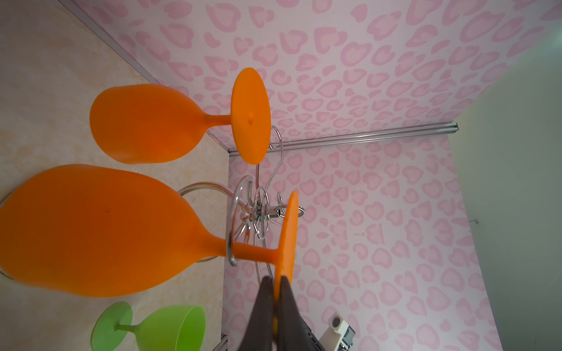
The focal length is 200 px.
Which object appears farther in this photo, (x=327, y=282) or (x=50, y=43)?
(x=327, y=282)

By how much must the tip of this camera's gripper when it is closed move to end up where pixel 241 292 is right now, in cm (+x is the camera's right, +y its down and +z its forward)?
(-13.5, 40.7, 72.7)

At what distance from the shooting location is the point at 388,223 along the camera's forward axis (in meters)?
0.78

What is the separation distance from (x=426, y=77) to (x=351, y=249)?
1.963 ft

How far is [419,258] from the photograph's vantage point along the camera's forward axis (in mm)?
728

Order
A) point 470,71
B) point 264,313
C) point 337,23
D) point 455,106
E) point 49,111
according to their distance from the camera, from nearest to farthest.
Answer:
point 264,313 → point 49,111 → point 337,23 → point 470,71 → point 455,106

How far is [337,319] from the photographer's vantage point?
0.43 metres

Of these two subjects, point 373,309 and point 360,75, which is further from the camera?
point 373,309

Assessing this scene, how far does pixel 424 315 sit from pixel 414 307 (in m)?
0.04

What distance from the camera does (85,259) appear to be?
0.11m

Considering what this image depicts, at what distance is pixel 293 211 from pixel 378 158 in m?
0.84

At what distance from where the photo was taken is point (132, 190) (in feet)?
0.39

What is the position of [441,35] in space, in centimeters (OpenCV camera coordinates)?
(39.1, -30.5, 45.6)

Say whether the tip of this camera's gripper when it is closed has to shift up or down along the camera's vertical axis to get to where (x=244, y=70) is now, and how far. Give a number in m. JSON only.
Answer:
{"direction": "up", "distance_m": 0.128}

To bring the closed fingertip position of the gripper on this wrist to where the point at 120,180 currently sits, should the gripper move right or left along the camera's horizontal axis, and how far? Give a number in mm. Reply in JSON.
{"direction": "left", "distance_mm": 92}

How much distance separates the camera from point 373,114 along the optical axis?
0.73m

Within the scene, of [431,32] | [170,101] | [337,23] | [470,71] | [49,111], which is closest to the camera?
[170,101]

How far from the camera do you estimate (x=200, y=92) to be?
0.59m

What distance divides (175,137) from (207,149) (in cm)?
56.6

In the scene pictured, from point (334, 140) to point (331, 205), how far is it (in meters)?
0.27

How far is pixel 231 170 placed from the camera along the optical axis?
96.7cm

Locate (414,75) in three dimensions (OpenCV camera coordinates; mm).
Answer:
(407, -271, 564)

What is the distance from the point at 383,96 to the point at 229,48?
498 millimetres

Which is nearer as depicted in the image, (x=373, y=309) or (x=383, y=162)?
(x=373, y=309)

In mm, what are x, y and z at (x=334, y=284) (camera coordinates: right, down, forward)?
(236, 396, 765)

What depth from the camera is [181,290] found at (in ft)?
1.80

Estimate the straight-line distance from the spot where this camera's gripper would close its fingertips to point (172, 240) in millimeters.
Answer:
64
